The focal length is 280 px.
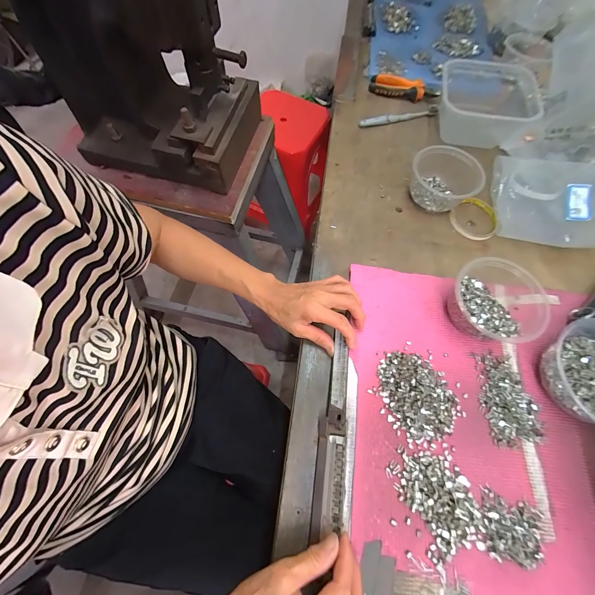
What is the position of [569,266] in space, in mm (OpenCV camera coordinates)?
(449, -51, 454)

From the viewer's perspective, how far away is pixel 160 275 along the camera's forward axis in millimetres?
1195

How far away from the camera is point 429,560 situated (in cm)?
28.7

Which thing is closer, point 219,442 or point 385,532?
point 385,532

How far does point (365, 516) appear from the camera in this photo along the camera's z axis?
0.303m

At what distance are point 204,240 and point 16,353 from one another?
0.902ft

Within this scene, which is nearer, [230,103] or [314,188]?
[230,103]

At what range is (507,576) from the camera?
0.285 metres

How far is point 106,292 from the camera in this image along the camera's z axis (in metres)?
0.256

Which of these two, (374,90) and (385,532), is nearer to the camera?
(385,532)

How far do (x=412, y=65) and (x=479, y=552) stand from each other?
0.884 metres

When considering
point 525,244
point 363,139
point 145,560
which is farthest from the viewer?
point 363,139

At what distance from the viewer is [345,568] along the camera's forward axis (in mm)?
251

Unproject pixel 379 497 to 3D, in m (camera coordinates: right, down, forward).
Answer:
(0.092, 0.225, 0.310)

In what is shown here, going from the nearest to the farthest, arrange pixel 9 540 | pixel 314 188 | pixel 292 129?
pixel 9 540 → pixel 292 129 → pixel 314 188

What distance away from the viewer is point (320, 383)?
1.206 feet

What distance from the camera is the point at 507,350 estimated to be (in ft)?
1.250

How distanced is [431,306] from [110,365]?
404 mm

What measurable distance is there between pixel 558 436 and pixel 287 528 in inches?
13.63

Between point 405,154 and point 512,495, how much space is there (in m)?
0.550

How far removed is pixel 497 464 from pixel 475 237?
0.341 meters

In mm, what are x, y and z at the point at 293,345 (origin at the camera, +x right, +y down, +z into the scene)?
(-15, 181, 1050)

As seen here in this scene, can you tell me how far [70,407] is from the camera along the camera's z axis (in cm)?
22.6
